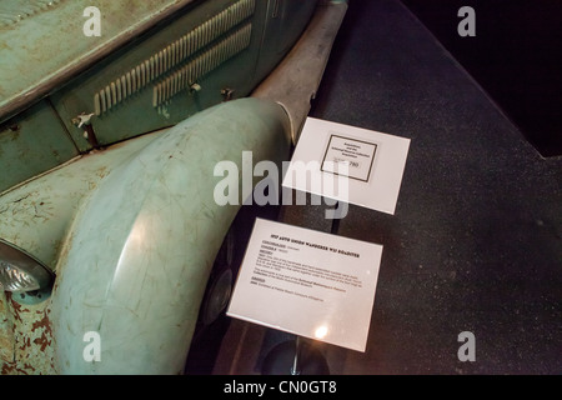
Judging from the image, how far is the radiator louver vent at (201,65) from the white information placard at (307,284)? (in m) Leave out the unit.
0.78
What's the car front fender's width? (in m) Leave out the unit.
0.30
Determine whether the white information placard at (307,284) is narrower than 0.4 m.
Yep
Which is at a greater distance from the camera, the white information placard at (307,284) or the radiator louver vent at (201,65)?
radiator louver vent
